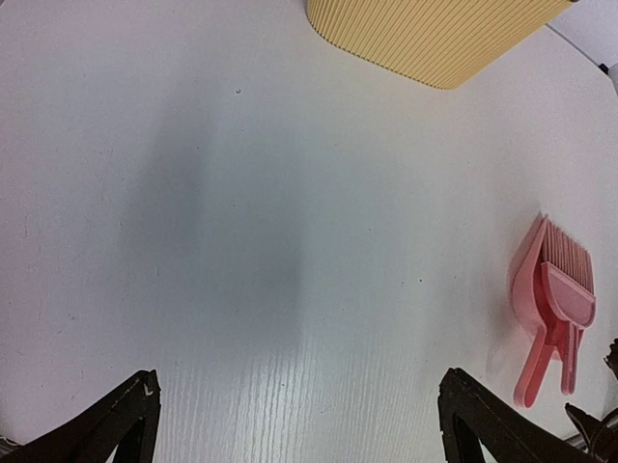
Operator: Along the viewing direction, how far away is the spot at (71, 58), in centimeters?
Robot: Approx. 23.4 cm
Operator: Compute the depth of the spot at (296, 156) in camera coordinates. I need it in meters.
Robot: Approx. 0.260 m
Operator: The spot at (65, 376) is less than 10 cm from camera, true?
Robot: No
